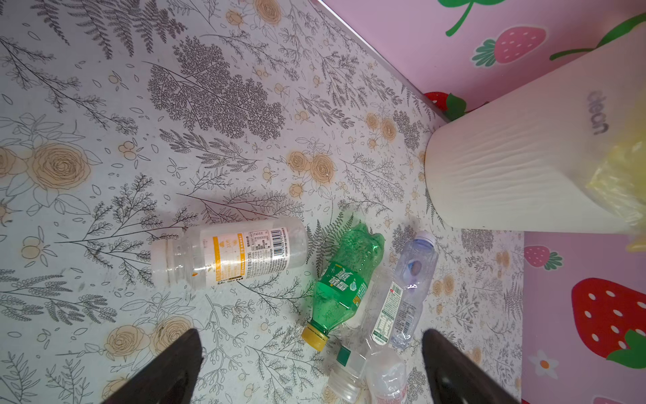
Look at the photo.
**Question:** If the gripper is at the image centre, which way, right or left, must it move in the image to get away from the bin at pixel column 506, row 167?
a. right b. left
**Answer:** b.

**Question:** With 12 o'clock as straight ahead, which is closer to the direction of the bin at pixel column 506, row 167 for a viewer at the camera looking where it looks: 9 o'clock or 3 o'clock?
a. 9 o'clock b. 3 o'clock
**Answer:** b.

